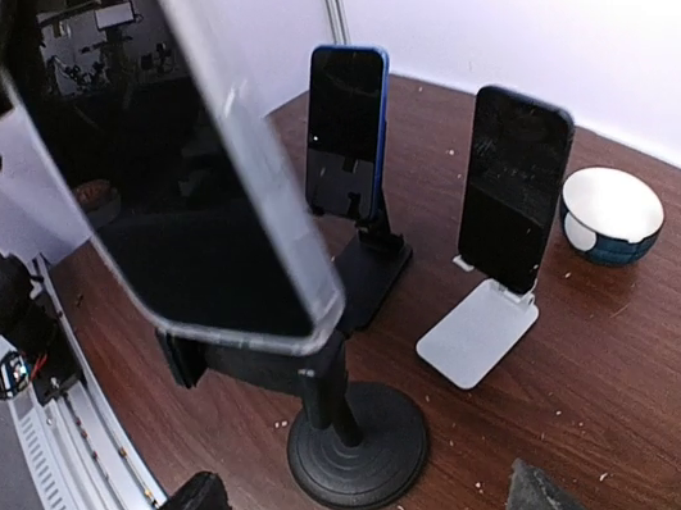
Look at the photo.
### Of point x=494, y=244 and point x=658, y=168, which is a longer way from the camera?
point x=658, y=168

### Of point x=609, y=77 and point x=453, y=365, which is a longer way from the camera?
point x=609, y=77

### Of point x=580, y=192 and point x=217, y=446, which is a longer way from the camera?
point x=580, y=192

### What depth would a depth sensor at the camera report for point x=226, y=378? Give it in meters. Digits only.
0.398

